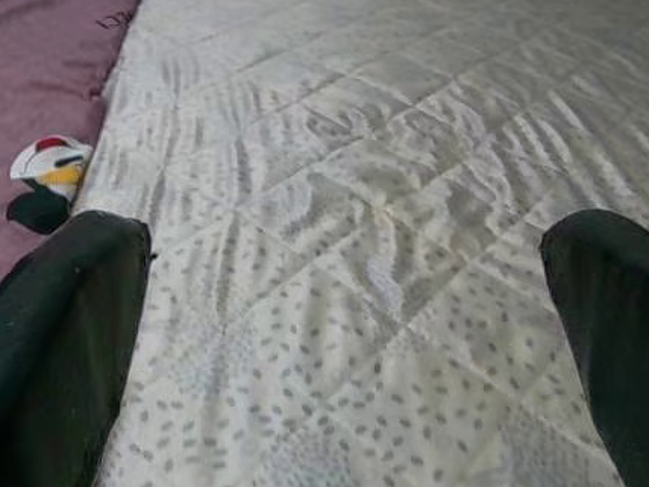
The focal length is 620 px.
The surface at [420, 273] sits 51.1 centimeters from the camera.
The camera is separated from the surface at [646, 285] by 7.9 centimeters.
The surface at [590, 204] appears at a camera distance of 60.3 centimeters.
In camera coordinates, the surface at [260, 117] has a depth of 65.4 centimeters.
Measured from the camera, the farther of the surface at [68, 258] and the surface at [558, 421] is the surface at [558, 421].
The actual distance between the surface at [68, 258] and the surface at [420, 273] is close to 44.8 centimeters.
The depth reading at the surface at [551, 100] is 74.6 centimeters.
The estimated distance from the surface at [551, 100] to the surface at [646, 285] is 73.0 centimeters.
